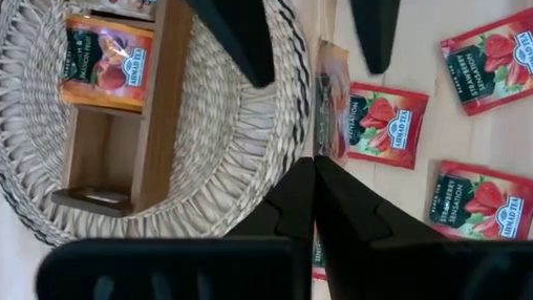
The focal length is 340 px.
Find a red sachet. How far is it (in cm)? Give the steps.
Location: (499, 59)
Edge pixels: (488, 26), (516, 98)
Size in pixels = sqrt((516 - 488)**2 + (98 - 26)**2) = 77 px
Actual size ~ 6.2 cm
Distance from the camera = focal length * actual size / size in pixels = 340 * 6.2 / 77 = 27.4 cm
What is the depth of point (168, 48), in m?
0.291
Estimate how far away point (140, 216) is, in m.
0.342
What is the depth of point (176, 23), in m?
0.296
